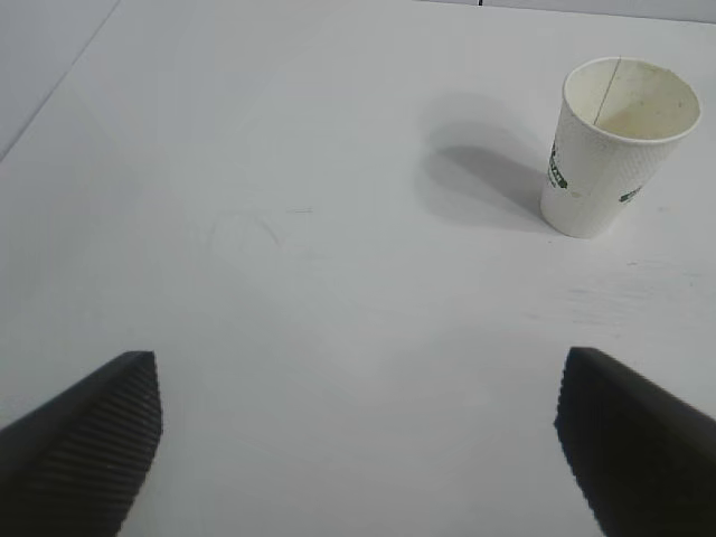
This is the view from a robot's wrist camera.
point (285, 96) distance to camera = 56.2 centimeters
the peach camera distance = Not found
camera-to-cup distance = 36.7 centimeters
